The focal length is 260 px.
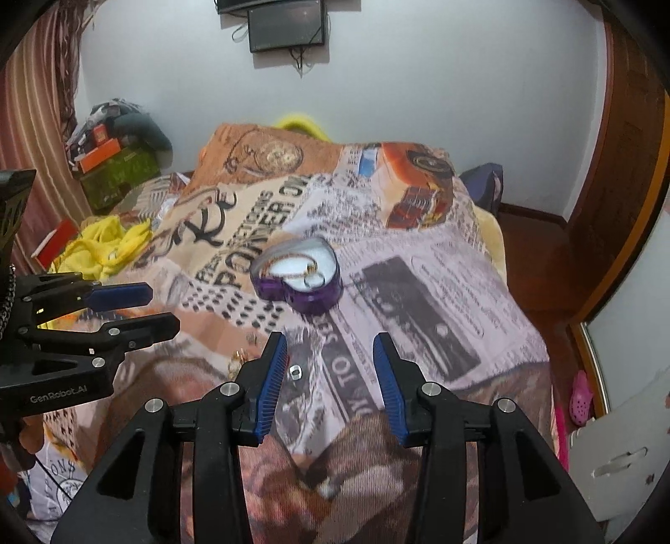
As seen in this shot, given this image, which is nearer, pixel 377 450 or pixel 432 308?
pixel 377 450

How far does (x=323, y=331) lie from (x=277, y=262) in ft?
0.348

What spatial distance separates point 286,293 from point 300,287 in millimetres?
18

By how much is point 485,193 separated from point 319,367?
136.7cm

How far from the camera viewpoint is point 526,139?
1078 millimetres

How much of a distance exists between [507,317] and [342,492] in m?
0.242

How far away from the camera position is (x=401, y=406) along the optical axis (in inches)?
2.81

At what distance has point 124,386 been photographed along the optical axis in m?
0.170

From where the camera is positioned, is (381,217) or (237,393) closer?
(237,393)

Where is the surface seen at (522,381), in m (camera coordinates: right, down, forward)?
(0.190, 0.102, 0.182)

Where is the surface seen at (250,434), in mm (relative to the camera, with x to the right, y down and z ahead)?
(-22, 46, 63)

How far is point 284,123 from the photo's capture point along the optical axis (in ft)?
4.121

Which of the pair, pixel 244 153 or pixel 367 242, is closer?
pixel 367 242

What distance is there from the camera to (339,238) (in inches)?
14.23

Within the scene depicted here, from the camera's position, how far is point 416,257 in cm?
31.2

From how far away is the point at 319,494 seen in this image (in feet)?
0.419

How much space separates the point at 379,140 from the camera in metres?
1.300

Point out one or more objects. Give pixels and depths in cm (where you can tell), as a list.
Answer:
- gold earrings (239, 360)
- blanket (419, 272): 29.6 cm
- small silver ring (295, 370)
